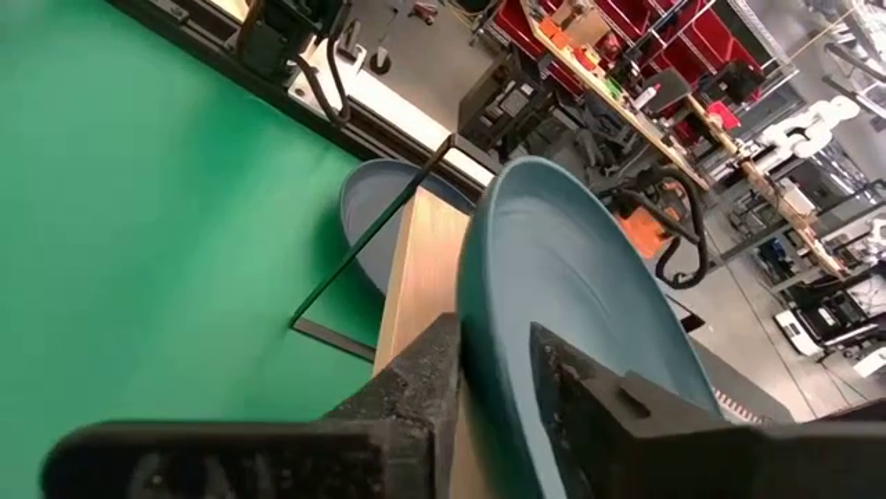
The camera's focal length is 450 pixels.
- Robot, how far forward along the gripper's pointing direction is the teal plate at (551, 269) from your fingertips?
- 6.2cm.
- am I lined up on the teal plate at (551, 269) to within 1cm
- No.
